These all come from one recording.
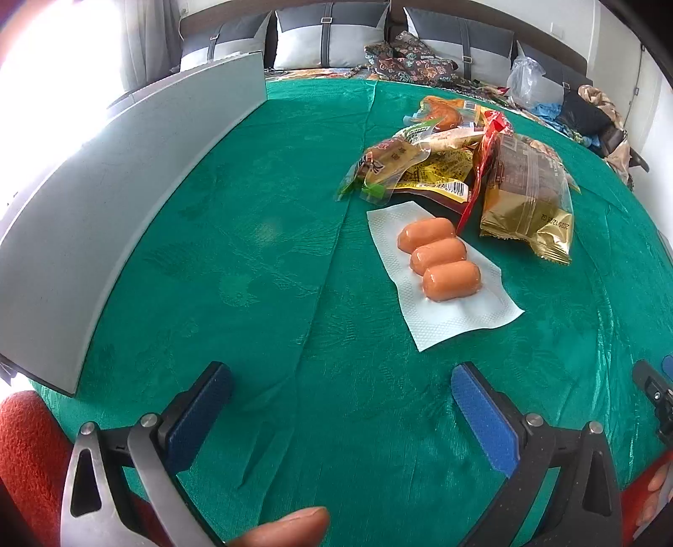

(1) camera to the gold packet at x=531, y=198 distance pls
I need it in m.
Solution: About 0.125 meters
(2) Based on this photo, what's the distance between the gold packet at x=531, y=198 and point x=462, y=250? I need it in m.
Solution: About 0.067 meters
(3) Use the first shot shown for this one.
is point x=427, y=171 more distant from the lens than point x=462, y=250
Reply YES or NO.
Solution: YES
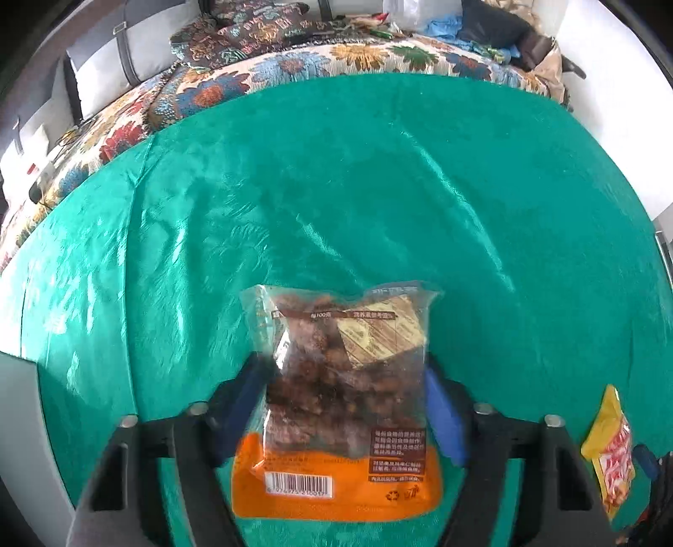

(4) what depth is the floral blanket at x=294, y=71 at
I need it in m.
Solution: About 0.384 meters
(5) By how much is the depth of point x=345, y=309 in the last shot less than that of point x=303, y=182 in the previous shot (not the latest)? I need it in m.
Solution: 0.077 meters
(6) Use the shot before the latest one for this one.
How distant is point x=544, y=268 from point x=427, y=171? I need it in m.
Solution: About 0.113 meters
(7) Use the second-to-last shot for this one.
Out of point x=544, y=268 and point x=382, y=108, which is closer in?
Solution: Point x=544, y=268
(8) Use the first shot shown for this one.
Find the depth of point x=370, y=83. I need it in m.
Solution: About 0.411 meters
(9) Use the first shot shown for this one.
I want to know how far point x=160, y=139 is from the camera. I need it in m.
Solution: About 0.153 meters
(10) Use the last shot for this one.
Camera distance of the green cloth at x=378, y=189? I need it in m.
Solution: About 0.159 meters
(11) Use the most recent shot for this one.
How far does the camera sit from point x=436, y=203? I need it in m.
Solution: About 0.156 meters
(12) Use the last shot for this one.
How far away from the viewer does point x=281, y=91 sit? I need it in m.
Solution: About 0.209 meters
